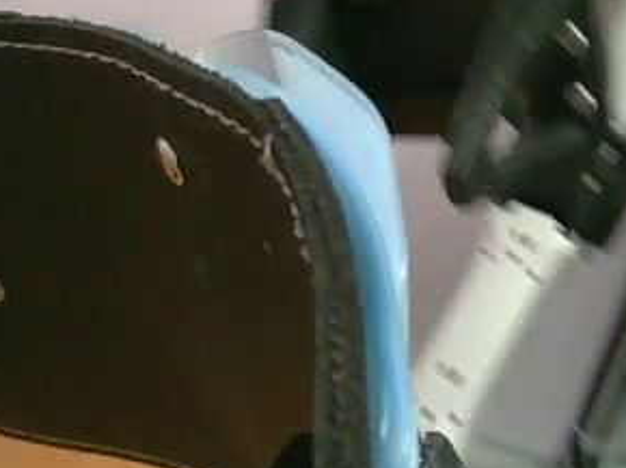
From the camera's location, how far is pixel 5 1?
775 millimetres

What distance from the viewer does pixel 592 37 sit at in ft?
0.840

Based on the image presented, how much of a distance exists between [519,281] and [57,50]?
461mm

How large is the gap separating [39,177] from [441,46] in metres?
0.180

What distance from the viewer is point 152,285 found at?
5.82 inches

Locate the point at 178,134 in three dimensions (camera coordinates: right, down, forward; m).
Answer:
(-0.019, -0.014, 0.121)

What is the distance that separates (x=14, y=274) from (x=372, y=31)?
18.2cm

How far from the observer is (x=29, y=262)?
5.99 inches

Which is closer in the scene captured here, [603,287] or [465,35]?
[465,35]

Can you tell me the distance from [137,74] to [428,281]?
0.743 m

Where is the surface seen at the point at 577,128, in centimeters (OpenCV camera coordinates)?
(8.5, -3.4, 26.4)

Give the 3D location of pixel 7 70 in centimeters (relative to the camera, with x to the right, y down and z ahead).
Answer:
(-4.5, -2.4, 12.5)

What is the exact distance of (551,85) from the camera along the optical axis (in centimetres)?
26.0

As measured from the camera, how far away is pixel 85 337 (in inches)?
6.40

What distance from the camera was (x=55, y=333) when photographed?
0.163m

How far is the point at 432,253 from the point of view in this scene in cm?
83.4

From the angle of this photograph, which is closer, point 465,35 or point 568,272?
point 465,35

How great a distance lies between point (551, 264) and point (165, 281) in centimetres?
44.1

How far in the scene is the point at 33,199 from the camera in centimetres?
14.2

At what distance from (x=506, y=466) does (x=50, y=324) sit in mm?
777
